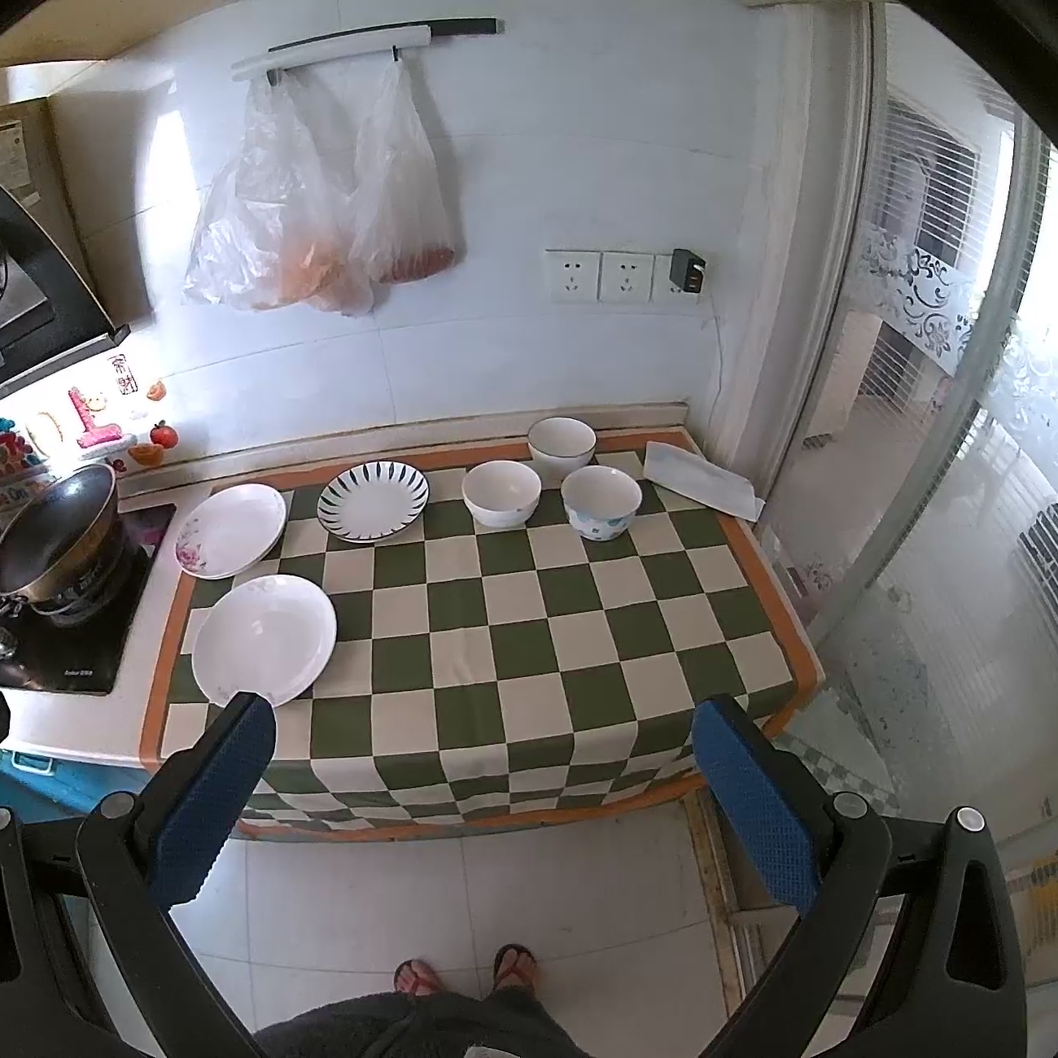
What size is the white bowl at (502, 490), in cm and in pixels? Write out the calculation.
Actual span ≈ 11.7 cm
Opposite edges: (462, 494), (539, 494)
Span in pixels = 539 - 462 = 77 px
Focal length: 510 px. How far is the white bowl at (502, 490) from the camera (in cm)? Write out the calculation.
Distance = focal length · actual span / span in pixels = 510 · 11.7 / 77 = 77.5 cm
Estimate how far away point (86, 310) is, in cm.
50.4
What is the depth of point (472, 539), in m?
0.751
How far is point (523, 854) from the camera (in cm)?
110.5
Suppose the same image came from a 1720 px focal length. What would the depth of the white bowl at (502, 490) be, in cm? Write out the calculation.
Distance = focal length · actual span / span in pixels = 1720 · 11.7 / 77 = 261.4 cm
